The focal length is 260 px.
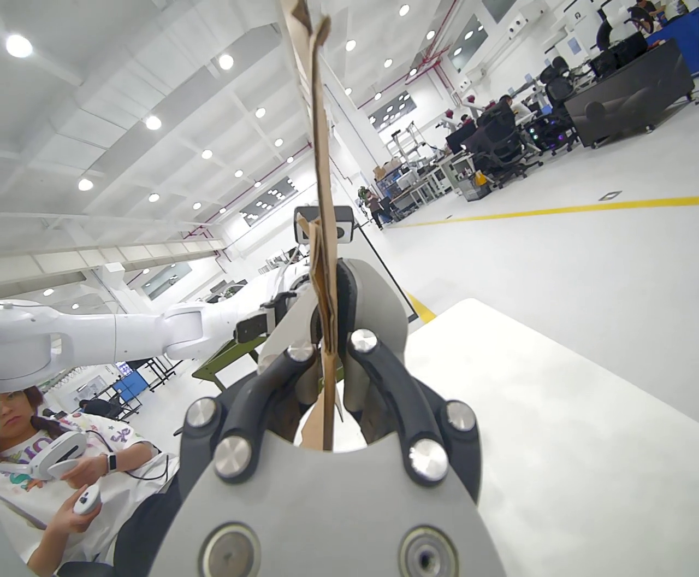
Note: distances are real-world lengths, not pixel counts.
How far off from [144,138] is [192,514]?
5921 mm

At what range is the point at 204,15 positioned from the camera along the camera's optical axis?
3.19 meters

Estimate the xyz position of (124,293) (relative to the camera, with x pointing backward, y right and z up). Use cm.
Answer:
(-517.9, -444.3, -35.0)

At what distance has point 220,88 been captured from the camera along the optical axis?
13.630 feet

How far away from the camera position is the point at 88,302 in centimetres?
493.7

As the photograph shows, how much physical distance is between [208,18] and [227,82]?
93.5 cm

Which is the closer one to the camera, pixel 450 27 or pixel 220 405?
pixel 220 405

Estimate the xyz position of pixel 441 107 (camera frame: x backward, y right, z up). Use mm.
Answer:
(-5847, 2304, 3906)

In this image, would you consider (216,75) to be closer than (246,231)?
Yes

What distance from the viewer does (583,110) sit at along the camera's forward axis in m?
2.29

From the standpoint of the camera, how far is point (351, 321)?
9.6cm

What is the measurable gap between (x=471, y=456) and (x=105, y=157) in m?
6.09

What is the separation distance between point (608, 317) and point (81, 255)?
7275 millimetres

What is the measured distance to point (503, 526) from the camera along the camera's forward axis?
232 mm

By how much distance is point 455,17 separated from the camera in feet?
16.20

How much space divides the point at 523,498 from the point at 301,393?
0.32m

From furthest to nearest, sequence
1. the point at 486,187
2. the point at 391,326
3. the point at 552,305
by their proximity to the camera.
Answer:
the point at 486,187 > the point at 552,305 > the point at 391,326

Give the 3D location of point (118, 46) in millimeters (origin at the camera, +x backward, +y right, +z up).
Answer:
(-3017, -2858, 2953)

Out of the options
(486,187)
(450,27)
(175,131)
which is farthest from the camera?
(450,27)

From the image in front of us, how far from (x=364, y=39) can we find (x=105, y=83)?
439.6 centimetres

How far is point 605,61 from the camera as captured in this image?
2026 millimetres

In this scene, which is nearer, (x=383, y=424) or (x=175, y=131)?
(x=383, y=424)

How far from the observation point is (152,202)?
567.5 centimetres
